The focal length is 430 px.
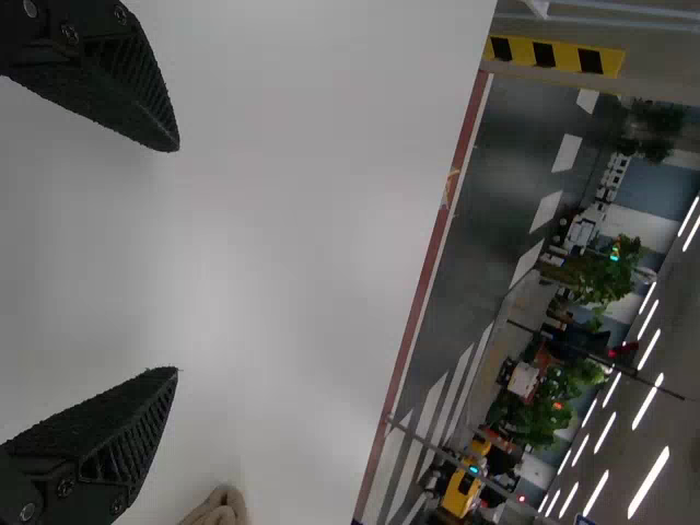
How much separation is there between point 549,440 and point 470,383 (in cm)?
501.0

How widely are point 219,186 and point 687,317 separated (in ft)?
31.055

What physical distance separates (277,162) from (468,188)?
3266mm

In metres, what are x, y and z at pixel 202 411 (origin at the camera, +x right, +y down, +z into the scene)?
(-0.118, 0.124, 0.345)

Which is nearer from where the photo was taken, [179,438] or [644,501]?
[179,438]

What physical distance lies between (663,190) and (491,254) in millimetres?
10815

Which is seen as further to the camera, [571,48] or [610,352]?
[610,352]

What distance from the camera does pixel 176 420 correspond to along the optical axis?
323 mm

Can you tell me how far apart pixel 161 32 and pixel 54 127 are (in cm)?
6.8

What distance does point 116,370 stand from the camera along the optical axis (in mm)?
261

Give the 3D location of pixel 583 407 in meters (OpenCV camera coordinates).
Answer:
(6.528, 4.162, 11.868)

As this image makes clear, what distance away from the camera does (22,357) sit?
0.211 metres

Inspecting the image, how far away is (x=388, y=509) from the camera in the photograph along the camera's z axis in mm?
5426

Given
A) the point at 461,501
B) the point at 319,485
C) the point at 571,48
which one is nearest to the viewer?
the point at 319,485

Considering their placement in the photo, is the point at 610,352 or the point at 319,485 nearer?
the point at 319,485

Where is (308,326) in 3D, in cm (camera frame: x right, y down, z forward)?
(-4.0, 6.8, 43.1)

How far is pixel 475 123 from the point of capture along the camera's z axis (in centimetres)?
295.5

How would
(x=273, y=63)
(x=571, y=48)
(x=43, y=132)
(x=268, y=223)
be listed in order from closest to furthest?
(x=43, y=132), (x=273, y=63), (x=268, y=223), (x=571, y=48)

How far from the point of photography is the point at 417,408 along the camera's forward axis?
4.690 m

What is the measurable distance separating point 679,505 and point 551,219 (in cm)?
463.4

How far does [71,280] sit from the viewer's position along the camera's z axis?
217 mm

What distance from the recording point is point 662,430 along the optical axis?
19.833 ft

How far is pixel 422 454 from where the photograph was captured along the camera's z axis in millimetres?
5983
